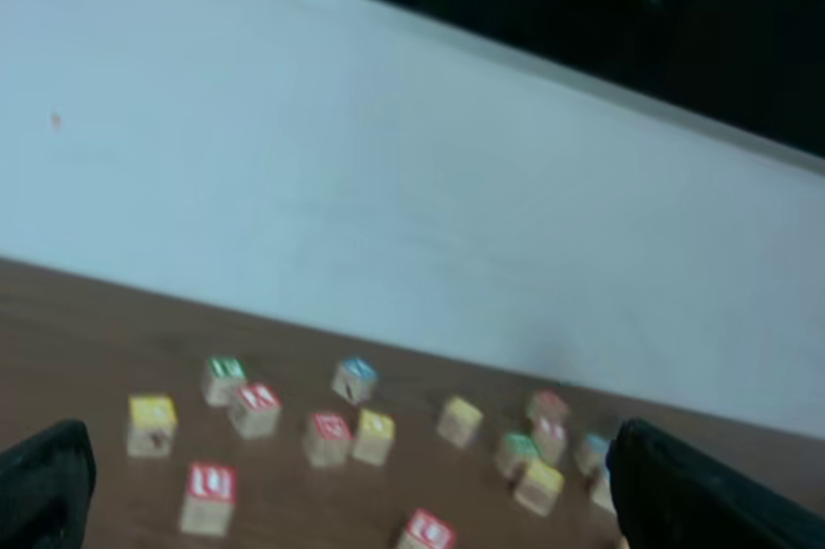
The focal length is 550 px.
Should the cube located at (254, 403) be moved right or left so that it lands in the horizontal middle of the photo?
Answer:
right
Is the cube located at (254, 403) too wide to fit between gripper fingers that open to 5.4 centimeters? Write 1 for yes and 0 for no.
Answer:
0
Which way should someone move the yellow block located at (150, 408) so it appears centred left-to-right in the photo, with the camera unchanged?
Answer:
right
